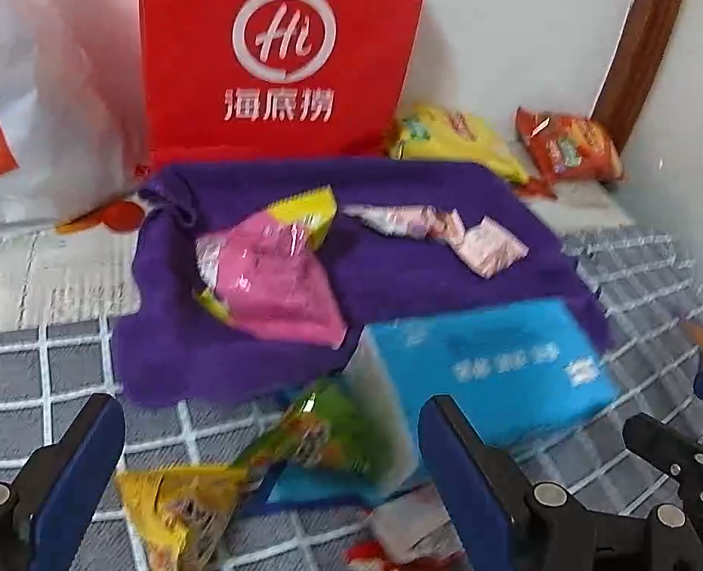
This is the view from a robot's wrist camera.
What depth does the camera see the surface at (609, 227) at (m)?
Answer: The surface at (609, 227) sits about 0.504 metres away.
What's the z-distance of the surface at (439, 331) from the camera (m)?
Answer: Approximately 0.263 metres.
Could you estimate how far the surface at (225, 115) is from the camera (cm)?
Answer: Roughly 36.4 centimetres from the viewpoint.
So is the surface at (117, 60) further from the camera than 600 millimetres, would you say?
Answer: No.
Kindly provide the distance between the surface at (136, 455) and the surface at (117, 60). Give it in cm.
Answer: Roughly 35.6 centimetres in a straight line.
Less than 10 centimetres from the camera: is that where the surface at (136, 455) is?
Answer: No.
